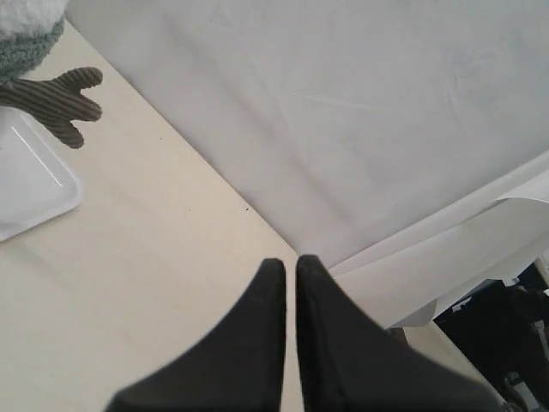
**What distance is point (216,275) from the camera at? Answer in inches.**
About 20.6in.

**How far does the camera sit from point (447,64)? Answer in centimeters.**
About 63.6cm.

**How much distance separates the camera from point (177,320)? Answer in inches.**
About 16.5in.

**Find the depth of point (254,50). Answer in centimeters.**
About 64.1cm.

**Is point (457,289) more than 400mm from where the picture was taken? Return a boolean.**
True

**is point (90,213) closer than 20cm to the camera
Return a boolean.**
False

